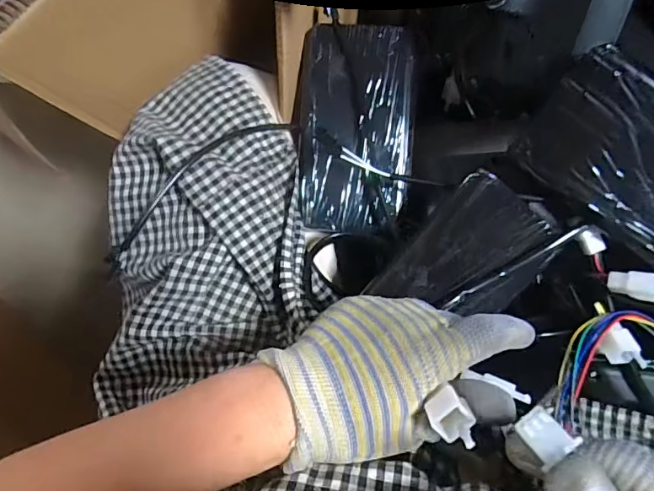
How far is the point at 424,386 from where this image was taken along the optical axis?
0.242 meters

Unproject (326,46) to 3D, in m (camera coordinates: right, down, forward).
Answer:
(0.000, -0.155, 0.389)

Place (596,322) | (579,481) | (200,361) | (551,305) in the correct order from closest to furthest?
(579,481) < (596,322) < (200,361) < (551,305)

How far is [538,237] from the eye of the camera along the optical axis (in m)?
0.343

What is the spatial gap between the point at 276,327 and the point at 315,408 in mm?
131

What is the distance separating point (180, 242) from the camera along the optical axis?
38.0 cm

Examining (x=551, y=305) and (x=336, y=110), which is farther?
(x=551, y=305)

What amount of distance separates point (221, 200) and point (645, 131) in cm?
27.8

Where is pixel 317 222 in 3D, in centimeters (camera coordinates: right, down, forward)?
(-0.8, -1.8, 39.4)

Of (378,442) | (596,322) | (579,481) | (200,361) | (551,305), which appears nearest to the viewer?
(579,481)

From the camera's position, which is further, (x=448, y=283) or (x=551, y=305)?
(x=551, y=305)

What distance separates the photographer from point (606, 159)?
314mm

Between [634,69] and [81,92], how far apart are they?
1.225ft

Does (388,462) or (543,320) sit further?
(543,320)

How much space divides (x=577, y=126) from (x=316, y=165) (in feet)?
0.603

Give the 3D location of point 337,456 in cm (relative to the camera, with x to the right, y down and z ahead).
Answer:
(0.5, 10.5, 24.8)

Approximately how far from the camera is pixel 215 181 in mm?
362

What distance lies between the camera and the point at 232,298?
0.374 m

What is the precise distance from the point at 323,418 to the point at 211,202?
0.611 feet

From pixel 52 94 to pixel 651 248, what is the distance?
16.64 inches

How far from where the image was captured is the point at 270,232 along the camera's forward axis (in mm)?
365

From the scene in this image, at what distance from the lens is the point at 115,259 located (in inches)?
13.40

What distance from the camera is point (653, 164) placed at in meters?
0.306
